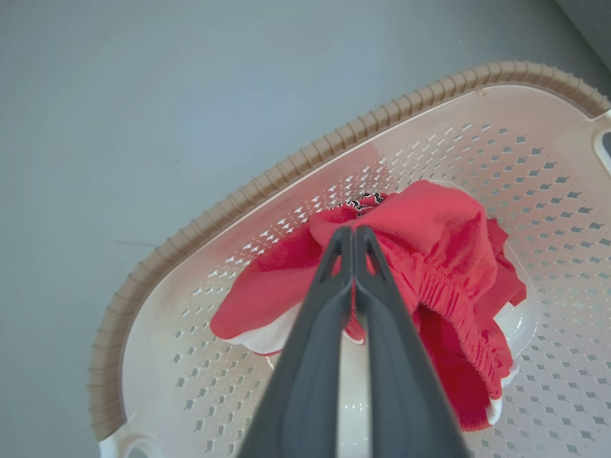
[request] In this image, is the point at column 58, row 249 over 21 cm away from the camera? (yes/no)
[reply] yes
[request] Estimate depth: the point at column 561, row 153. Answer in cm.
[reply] 16
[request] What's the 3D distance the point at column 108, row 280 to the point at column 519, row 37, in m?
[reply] 0.45
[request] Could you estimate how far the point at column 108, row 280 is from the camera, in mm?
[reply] 262
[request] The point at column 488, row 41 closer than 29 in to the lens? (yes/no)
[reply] yes
